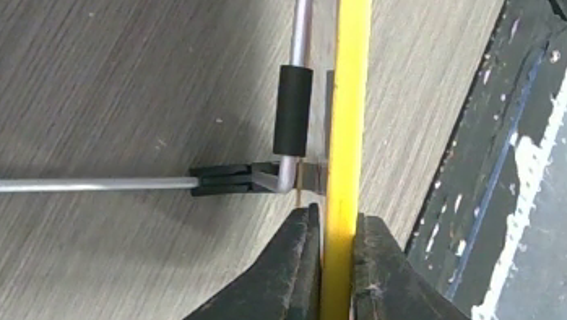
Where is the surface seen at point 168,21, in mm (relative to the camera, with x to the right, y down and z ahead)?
(-49, -60, 308)

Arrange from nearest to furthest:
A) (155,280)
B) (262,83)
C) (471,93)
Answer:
(155,280), (262,83), (471,93)

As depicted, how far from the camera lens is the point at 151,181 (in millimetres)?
311

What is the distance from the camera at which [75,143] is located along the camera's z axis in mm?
287

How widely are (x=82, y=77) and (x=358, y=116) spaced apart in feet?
0.609

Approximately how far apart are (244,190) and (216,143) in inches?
1.07

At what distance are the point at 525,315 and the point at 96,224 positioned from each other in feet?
1.317

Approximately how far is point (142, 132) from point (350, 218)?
0.193 metres

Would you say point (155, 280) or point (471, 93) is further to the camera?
point (471, 93)

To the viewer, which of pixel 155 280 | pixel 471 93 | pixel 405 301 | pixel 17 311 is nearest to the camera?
pixel 405 301

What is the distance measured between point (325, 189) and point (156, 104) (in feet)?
0.624

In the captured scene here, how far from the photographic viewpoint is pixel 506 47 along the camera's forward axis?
499mm

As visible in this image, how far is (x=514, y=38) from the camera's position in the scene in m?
0.504

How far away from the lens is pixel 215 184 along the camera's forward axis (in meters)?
0.331

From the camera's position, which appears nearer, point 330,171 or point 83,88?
point 330,171

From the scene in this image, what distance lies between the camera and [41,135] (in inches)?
10.91

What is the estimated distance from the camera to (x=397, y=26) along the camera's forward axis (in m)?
0.413

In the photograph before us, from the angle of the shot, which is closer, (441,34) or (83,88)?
(83,88)

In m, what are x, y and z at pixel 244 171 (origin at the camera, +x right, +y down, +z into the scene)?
(-0.018, 0.005, 0.343)

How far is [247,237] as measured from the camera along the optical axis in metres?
0.355

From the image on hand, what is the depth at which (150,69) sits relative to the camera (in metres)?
0.305

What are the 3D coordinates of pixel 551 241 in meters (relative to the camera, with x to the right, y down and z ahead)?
(0.230, 0.069, 0.585)

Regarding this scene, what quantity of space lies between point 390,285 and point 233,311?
2.3cm
